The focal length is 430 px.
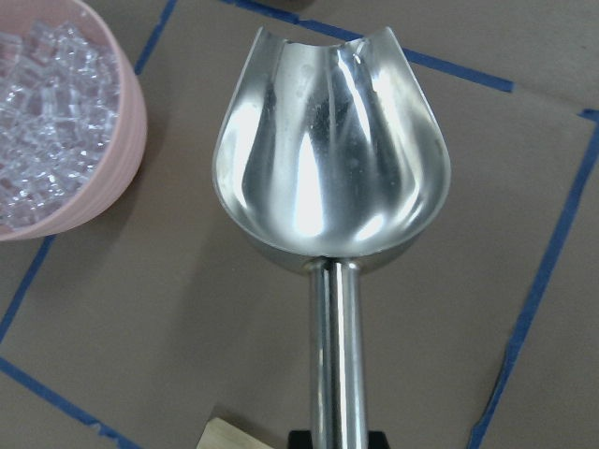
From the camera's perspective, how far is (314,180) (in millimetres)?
201

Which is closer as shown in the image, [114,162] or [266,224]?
[266,224]

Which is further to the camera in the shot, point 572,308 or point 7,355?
point 7,355

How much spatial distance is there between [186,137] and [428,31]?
231 mm

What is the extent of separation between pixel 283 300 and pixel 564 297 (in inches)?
8.41

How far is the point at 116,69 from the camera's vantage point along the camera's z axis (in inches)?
13.37

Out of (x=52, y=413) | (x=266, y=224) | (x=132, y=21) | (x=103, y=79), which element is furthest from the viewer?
(x=132, y=21)

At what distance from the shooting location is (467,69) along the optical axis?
0.360m

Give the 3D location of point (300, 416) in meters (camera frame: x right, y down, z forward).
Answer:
(0.000, 0.152, 0.339)

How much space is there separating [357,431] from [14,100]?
1.250ft

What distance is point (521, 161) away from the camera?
0.341 m

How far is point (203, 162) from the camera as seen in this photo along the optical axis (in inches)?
15.24

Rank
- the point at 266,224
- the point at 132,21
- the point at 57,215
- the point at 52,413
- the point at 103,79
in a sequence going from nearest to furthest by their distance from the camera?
1. the point at 266,224
2. the point at 57,215
3. the point at 103,79
4. the point at 52,413
5. the point at 132,21

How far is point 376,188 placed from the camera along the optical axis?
0.651ft

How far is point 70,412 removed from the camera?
370mm

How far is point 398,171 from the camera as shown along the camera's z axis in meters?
0.201

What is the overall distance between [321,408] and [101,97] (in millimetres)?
325

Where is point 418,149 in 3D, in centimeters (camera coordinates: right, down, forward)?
(5.6, -3.5, 20.5)

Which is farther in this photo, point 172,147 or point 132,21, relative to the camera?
point 132,21

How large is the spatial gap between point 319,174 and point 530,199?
21.6 cm

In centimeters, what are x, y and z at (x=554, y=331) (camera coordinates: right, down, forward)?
(18.7, 8.0, 31.8)

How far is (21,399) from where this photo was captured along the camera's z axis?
0.379 m

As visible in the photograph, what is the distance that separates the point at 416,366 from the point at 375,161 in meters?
0.196
